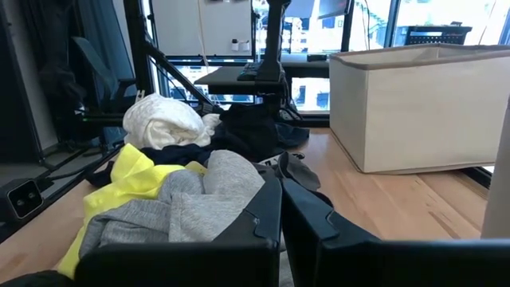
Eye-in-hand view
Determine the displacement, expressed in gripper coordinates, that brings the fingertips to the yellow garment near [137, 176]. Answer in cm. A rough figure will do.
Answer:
In the end effector's own frame, reaching the yellow garment near [137, 176] takes a move of 14cm to the left, 7cm down and 14cm forward.
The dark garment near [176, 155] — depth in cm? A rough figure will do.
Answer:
Roughly 43cm.
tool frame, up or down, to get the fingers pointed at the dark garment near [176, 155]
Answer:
In the end effector's frame, the vertical direction toward the dark garment near [176, 155] is down.
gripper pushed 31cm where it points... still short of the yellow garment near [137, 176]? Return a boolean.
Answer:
False
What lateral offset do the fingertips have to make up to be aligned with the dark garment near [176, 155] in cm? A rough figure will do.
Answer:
15cm to the left to line up with the dark garment near [176, 155].
